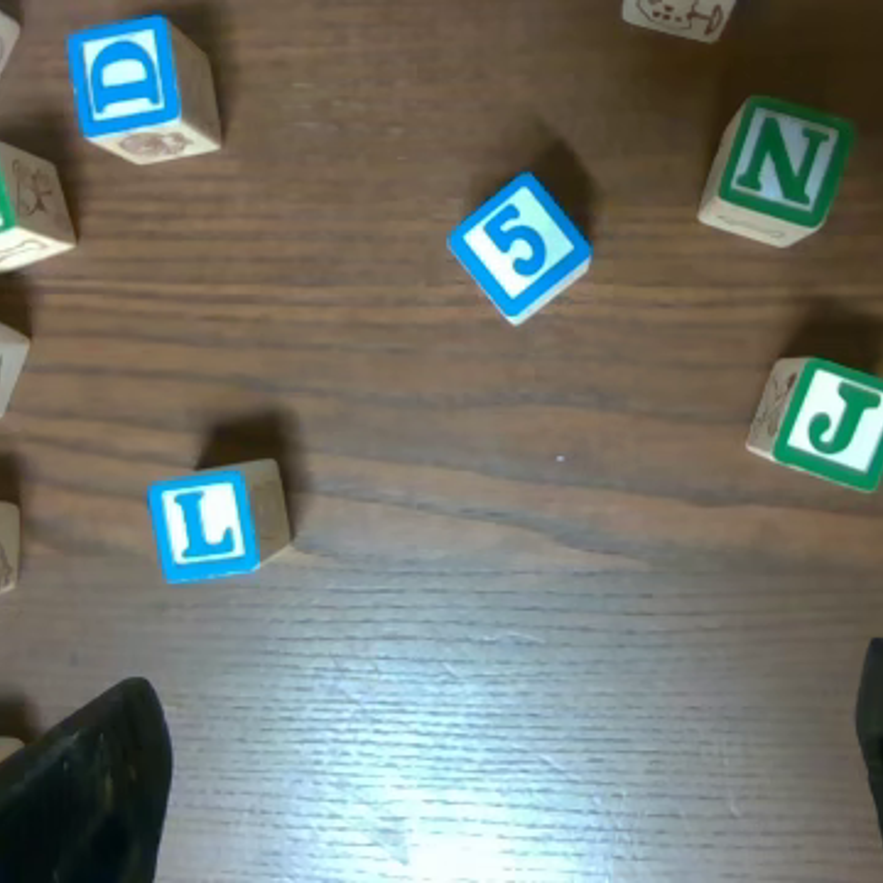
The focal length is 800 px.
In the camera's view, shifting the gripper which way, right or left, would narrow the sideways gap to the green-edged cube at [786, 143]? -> Right.
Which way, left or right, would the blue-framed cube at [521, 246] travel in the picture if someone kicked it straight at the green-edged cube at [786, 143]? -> Right.
